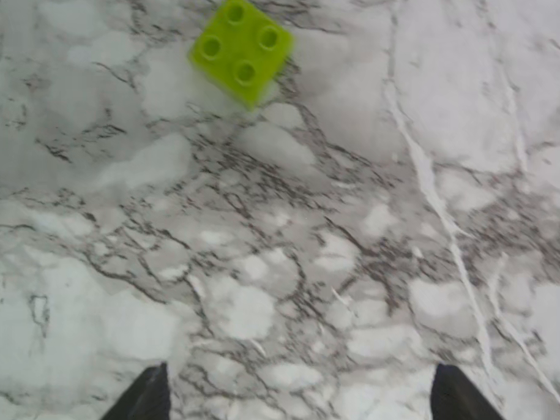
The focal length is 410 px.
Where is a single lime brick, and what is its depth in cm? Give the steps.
Position in the image: (243, 49)
Edge pixels: (206, 24), (276, 77)
Apparent size = √((276 - 206)² + (77 - 24)²) = 88 px
Physical size ≈ 3.3 cm
Distance = focal length × physical size / apparent size = 410 × 3.3 / 88 = 15.4 cm
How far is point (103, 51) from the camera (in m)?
0.173
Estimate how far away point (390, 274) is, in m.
0.179
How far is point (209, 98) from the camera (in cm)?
17.6
